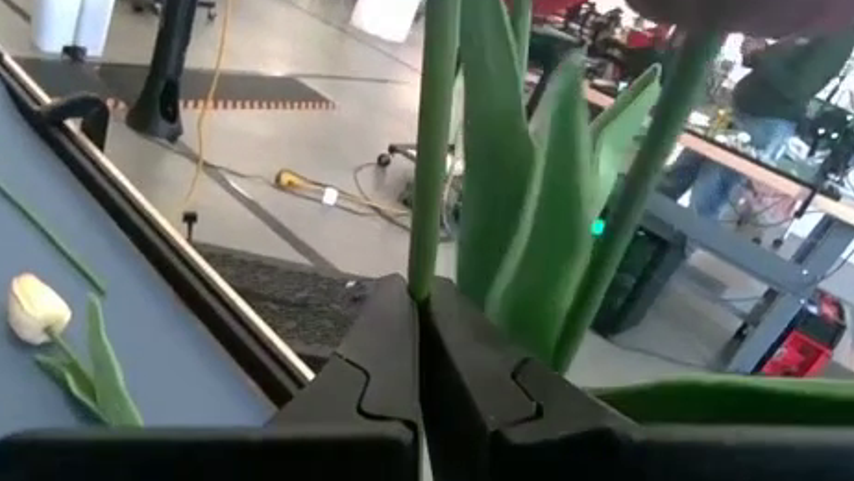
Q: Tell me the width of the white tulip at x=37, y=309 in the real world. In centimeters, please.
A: It measures about 4.2 centimeters.
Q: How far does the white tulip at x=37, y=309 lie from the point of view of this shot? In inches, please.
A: The camera is 14.3 inches from the white tulip at x=37, y=309.
